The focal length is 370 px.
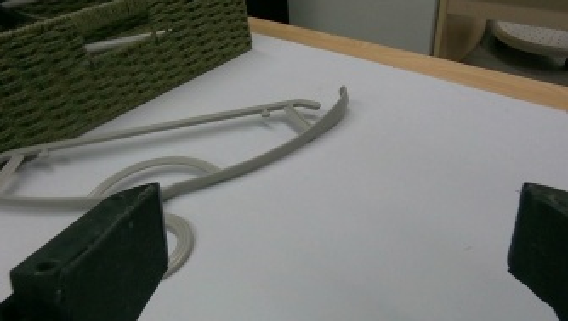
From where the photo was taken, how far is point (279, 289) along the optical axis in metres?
0.248

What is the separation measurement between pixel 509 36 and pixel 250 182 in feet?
5.700

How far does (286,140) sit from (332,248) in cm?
14.4

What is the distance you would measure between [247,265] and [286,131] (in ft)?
0.544

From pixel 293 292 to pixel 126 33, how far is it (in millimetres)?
369

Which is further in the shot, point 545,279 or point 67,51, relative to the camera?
point 67,51

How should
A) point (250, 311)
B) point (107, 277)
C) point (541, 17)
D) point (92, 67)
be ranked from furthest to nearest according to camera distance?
point (541, 17) > point (92, 67) > point (250, 311) > point (107, 277)

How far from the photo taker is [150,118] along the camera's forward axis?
1.463 ft

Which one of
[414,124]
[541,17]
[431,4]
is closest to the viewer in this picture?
[414,124]

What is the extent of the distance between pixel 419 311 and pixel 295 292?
0.262ft

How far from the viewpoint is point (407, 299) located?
229mm

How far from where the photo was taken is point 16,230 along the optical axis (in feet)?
1.068

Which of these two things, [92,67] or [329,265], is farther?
[92,67]

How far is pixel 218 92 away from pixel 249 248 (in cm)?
25.7

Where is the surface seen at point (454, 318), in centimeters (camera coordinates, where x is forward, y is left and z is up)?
(21.6, -10.4, -9.6)

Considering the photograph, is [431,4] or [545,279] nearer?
[545,279]

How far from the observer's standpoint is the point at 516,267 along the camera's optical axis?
87mm

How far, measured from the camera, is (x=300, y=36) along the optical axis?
0.609m

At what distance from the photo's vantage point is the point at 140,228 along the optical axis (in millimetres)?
77

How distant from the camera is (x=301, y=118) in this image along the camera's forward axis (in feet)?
1.269

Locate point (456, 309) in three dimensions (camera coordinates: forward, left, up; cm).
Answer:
(22.0, -10.7, -9.3)

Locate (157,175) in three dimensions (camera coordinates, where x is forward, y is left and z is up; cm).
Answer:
(36.0, 12.1, -1.5)

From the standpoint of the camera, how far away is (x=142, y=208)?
0.077m
